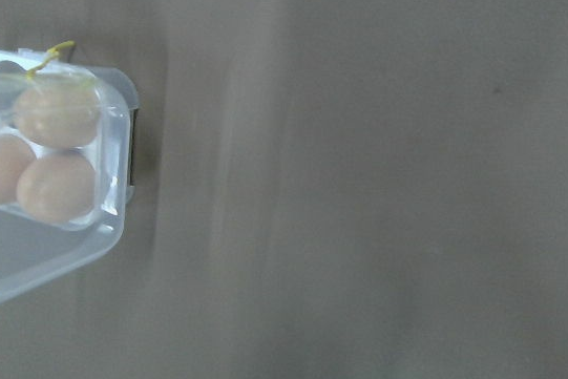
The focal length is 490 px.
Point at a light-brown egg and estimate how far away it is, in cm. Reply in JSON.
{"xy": [56, 186], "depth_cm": 27.4}
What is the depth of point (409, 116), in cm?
26.4
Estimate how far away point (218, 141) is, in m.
0.300
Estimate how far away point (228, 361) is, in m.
0.331
